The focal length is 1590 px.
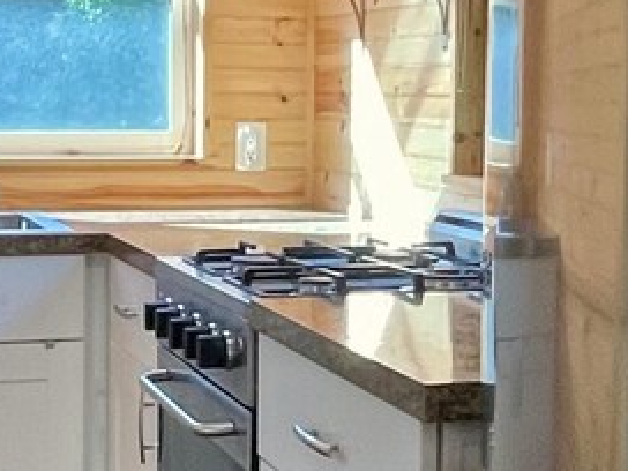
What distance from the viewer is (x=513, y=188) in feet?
4.76

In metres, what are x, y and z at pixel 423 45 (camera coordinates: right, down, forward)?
(0.23, -0.41, 3.39)

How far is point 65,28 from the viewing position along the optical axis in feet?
13.2

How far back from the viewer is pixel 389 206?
144 inches

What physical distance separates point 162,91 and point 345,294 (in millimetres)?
1932

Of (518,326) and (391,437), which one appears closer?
(518,326)

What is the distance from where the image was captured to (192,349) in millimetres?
2352

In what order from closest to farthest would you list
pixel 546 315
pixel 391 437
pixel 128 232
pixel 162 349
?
pixel 546 315 → pixel 391 437 → pixel 162 349 → pixel 128 232

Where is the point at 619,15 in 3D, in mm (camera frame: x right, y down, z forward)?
(235, -169, 1211)

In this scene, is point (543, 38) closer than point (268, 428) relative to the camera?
Yes

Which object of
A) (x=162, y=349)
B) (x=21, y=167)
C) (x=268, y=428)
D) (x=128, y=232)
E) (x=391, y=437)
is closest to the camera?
(x=391, y=437)

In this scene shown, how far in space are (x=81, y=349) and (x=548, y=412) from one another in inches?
80.9

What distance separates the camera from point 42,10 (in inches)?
158

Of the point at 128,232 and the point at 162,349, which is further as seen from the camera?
the point at 128,232

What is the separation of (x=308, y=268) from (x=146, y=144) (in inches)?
67.3

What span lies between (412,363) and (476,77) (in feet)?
4.88

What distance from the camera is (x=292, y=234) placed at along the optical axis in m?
3.28

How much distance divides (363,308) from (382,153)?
1.56 metres

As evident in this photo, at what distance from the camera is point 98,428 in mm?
3311

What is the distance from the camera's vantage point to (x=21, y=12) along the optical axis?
4.00 metres

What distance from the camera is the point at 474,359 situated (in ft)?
5.79

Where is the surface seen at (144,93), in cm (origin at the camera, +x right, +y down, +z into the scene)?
(-44, -36, 409)

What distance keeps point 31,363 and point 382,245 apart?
80cm
